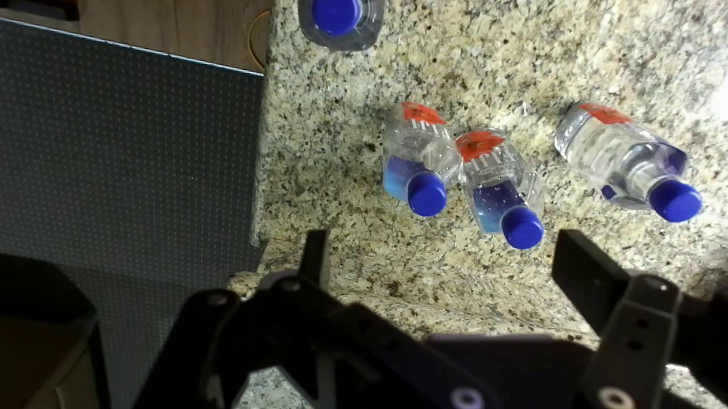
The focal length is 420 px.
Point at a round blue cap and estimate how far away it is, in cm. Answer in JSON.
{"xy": [675, 200], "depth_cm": 32.1}
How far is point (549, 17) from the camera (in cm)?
42.3
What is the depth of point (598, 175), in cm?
37.7
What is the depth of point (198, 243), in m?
1.619
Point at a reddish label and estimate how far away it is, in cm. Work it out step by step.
Position in the image: (603, 112)
Endpoints: (580, 107), (628, 122)
Size in pixels = √((628 - 580)² + (122 - 107)²) = 50 px
Actual size ≈ 5.3 cm
Depth = focal length × actual size / size in pixels = 420 × 5.3 / 50 = 44.5 cm
